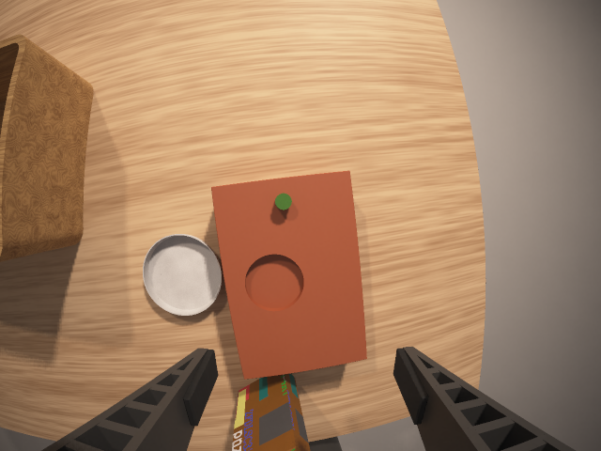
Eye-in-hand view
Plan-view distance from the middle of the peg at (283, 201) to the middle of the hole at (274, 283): 3 inches
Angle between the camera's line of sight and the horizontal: 82 degrees
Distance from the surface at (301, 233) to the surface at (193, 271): 5 inches
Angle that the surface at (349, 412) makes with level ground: 0 degrees
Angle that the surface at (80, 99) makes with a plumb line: 0 degrees
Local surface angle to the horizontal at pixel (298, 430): 90 degrees
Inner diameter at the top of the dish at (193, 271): 3 inches
